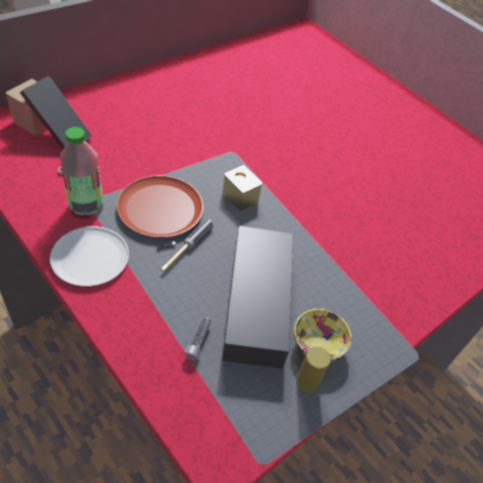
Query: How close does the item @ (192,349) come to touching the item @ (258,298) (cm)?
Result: 2.6
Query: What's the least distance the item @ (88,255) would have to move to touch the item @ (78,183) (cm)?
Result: 2.9
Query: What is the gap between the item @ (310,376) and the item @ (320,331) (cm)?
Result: 0.6
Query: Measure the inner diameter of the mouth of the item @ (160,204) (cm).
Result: 16.4
